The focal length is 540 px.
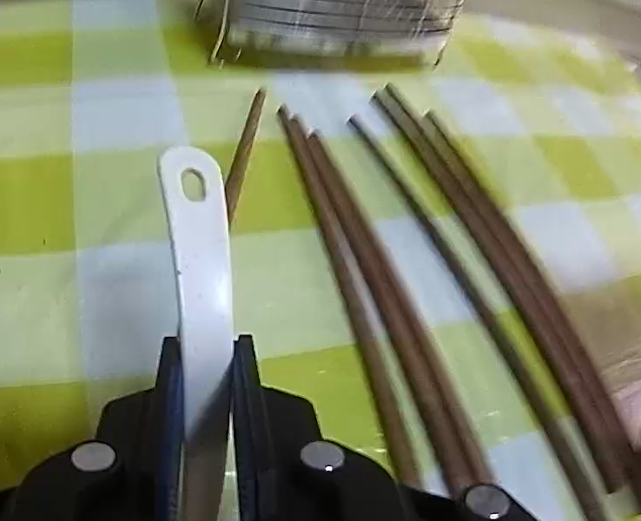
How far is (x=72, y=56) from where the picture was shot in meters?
0.271

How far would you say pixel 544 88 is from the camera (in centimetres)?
39.0

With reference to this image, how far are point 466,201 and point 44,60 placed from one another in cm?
25.0

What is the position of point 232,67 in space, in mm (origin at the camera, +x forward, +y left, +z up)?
(297, 49, 113)

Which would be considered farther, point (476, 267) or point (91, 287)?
point (476, 267)

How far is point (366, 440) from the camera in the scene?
0.189 metres

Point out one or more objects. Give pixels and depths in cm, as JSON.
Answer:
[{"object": "white spoon", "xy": [198, 243], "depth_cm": 11.5}]

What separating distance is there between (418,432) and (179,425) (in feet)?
0.409

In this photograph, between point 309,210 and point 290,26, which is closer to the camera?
point 309,210

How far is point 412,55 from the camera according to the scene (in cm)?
35.6

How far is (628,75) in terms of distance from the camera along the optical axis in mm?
476

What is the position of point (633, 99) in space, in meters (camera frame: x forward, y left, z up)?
(0.440, -0.312, 0.144)

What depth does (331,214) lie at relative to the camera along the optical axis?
0.807ft

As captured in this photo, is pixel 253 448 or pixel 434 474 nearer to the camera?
pixel 253 448

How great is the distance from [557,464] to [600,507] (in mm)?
33

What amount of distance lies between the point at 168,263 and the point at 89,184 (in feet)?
0.182

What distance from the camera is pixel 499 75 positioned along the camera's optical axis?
37.7cm

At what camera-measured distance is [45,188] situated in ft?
0.700
